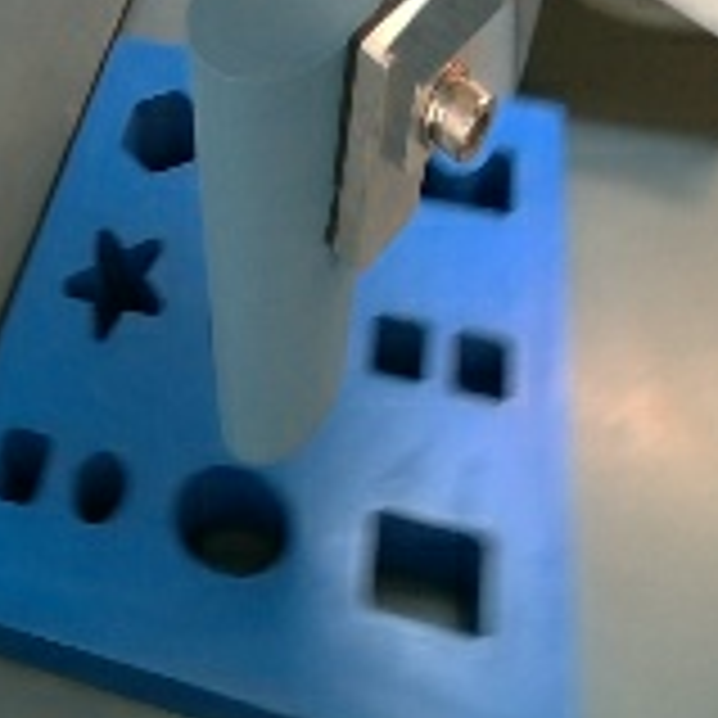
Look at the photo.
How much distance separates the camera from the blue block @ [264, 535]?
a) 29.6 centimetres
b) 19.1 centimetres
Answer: a) 29.6 centimetres
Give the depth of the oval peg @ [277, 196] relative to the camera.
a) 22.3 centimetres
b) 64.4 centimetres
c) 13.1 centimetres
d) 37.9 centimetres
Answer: c) 13.1 centimetres
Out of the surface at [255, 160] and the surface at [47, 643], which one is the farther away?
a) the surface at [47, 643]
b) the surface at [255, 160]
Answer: a) the surface at [47, 643]
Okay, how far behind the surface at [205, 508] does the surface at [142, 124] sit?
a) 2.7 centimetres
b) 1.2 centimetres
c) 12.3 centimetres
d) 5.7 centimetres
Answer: d) 5.7 centimetres
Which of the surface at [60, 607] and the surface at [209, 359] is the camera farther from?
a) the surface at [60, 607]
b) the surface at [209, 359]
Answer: b) the surface at [209, 359]
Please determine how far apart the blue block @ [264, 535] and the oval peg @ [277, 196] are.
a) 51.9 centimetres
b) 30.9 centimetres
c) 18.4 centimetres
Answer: c) 18.4 centimetres
